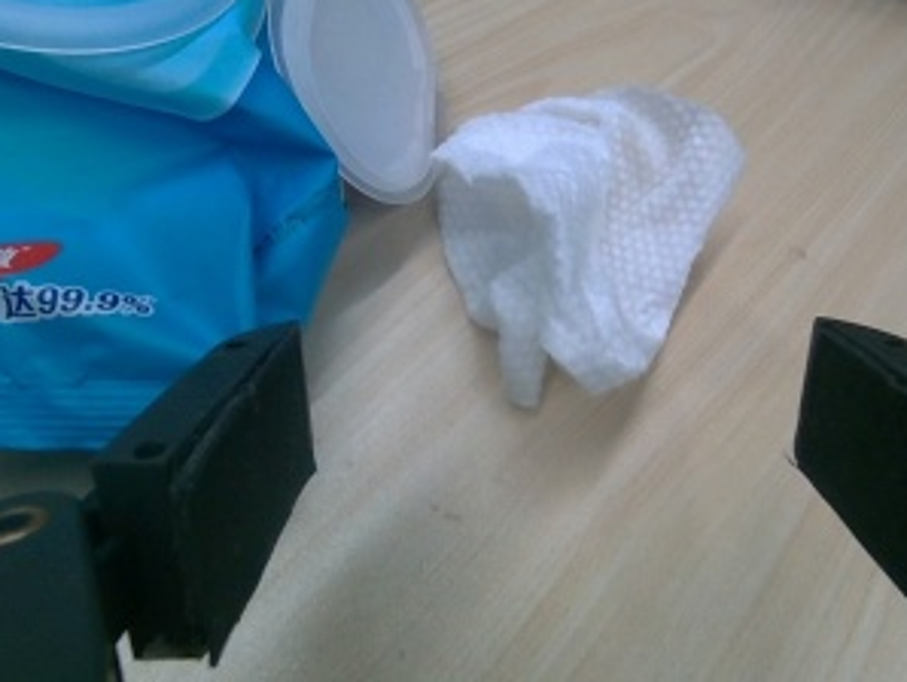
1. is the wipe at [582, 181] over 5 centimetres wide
yes
